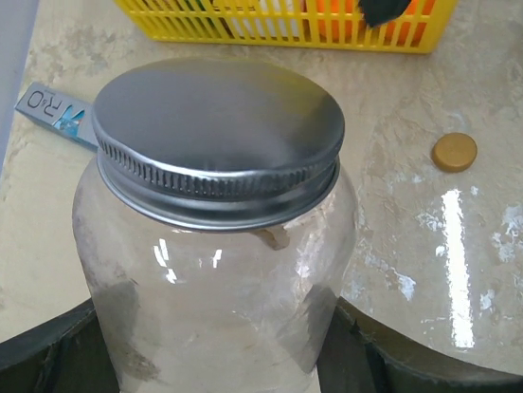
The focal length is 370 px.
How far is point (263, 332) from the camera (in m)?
0.085
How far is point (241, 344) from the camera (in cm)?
8.5
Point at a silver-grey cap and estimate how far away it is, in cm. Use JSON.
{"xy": [218, 128], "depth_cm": 6.9}
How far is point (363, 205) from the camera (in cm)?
39.1
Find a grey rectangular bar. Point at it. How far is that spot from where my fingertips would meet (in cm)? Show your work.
Where the fingertips would meet: pixel (222, 292), depth ≈ 14.8 cm
Grey rectangular bar: pixel (57, 113), depth ≈ 50.0 cm
Ahead = object depth - fingertip depth = 50.0 - 14.8 = 35.2 cm
Right of the fingertips ≈ -24.5 cm
Down from the fingertips ≈ -18.4 cm
Distance = sqrt(ahead^2 + right^2 + down^2) = sqrt(35.2^2 + (-24.5)^2 + (-18.4)^2) = 46.7 cm
